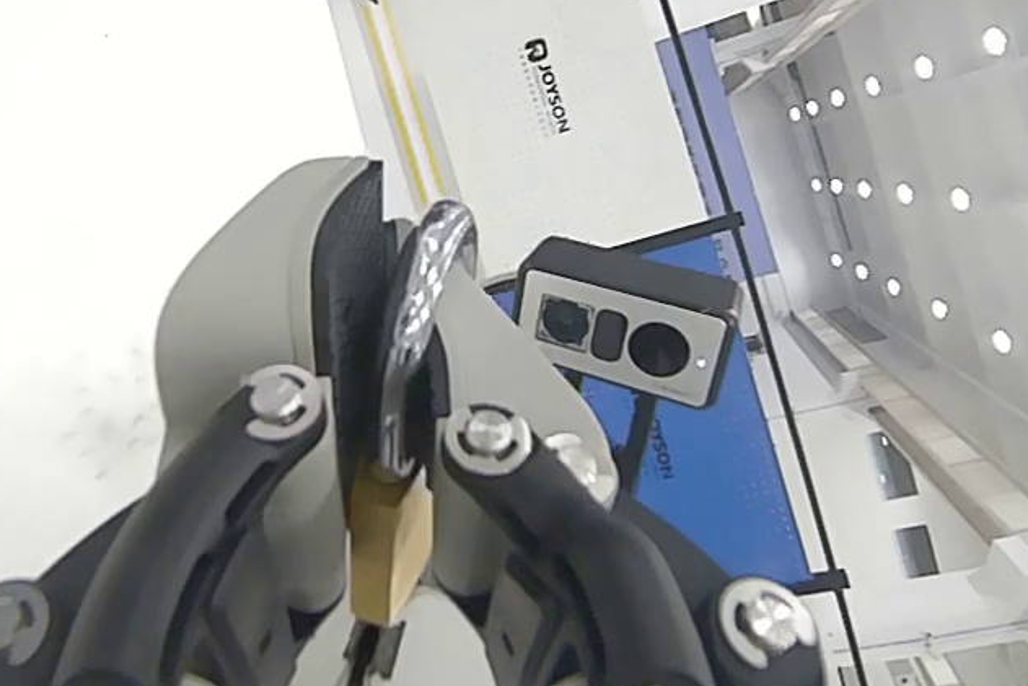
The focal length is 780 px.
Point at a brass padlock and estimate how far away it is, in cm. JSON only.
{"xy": [386, 512], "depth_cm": 11.9}
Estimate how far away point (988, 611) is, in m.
5.17
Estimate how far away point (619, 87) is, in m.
3.04
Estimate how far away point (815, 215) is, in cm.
630.8
